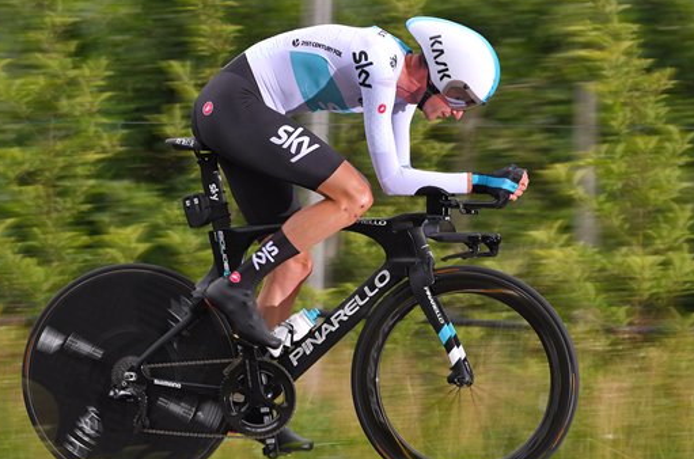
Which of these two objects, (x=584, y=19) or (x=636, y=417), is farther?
(x=584, y=19)

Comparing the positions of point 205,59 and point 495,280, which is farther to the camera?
point 205,59

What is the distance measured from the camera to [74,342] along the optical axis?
12.3 metres

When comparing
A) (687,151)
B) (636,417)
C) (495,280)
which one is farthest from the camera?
(687,151)

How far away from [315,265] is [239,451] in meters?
2.28

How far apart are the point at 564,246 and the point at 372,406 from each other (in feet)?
15.1

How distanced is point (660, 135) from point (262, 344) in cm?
519

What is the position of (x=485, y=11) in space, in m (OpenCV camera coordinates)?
(0.75, -1.17, 17.20)

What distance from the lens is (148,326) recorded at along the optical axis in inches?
483

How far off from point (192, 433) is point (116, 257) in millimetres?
4445

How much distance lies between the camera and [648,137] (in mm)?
16153

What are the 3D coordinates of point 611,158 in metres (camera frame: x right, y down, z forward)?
(1.34, -0.36, 16.18)

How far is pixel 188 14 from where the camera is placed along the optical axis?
17359mm

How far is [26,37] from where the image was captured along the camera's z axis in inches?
679

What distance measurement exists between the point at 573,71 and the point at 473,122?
2.09ft

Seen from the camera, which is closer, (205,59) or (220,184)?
(220,184)

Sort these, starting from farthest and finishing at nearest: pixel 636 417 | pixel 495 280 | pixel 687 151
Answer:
pixel 687 151 → pixel 636 417 → pixel 495 280

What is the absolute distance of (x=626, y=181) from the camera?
16.2 m

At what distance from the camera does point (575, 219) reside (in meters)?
16.6

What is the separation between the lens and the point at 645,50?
56.1ft

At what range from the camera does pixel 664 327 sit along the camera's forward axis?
15.9m

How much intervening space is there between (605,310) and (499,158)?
1445 mm

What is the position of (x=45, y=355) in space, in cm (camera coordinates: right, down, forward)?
(-116, 48, 1232)
